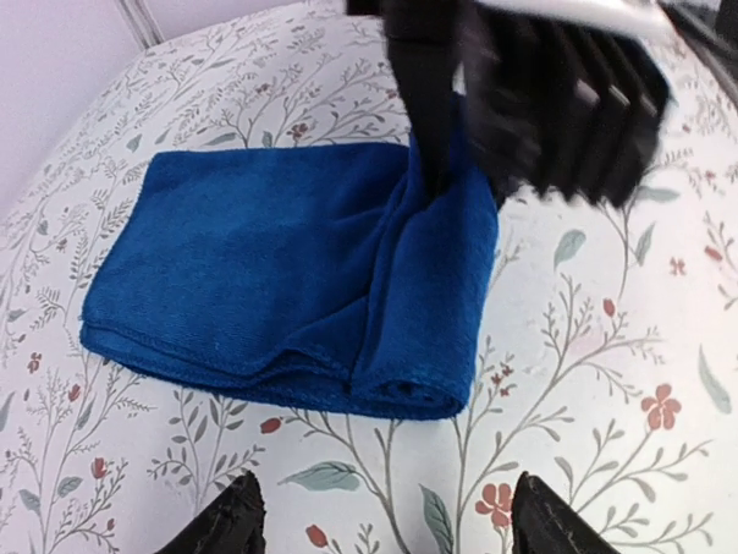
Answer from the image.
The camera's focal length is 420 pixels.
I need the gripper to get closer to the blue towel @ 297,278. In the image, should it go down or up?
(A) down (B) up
B
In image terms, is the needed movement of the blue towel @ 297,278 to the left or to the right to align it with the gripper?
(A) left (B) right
B
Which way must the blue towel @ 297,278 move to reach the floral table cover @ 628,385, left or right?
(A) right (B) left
A
